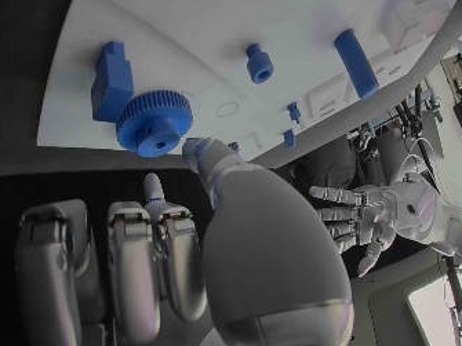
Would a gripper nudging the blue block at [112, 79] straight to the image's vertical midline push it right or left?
right
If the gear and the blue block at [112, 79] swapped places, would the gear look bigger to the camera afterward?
yes
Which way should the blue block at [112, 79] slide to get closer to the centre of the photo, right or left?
right
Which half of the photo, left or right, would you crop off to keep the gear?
right
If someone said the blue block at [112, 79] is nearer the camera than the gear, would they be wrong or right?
right
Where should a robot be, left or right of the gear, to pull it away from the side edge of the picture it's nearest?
right
